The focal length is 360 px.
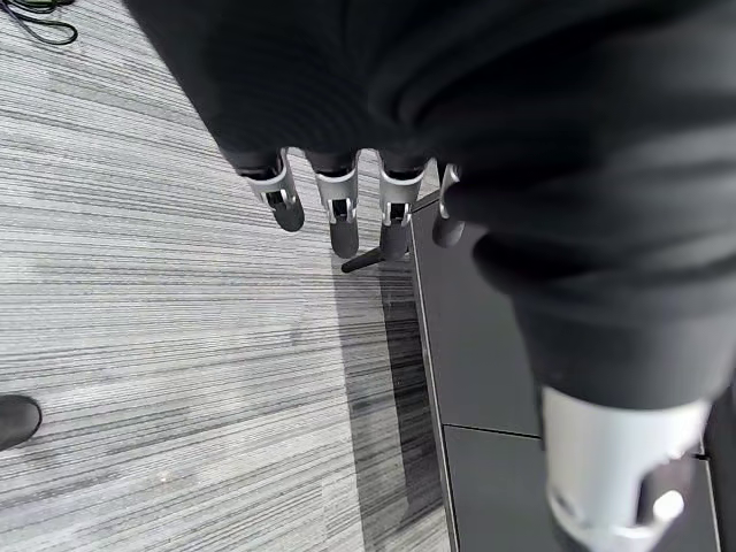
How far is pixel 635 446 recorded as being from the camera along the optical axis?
7.1cm

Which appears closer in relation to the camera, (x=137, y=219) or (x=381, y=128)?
(x=381, y=128)

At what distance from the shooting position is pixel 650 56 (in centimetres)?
4.2

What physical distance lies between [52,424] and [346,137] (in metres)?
0.58

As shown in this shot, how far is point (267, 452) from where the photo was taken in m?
0.63

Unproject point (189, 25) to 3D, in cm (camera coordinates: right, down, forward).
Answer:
(-3.1, -4.6, 6.1)

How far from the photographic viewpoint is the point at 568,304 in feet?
0.20

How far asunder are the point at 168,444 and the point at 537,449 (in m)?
0.53

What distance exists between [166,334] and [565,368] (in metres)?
0.60

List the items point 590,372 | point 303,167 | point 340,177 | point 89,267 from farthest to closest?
point 303,167
point 89,267
point 340,177
point 590,372

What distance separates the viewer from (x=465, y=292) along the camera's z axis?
56.1 cm

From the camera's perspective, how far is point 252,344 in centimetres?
64.1

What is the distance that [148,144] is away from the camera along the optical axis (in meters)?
0.58

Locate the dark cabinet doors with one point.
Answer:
(483, 381)

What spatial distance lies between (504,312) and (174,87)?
65.2cm

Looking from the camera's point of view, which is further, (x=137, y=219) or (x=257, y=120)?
(x=137, y=219)

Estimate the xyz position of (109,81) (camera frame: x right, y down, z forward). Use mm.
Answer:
(-408, -335, 558)

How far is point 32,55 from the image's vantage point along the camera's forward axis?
0.50 metres
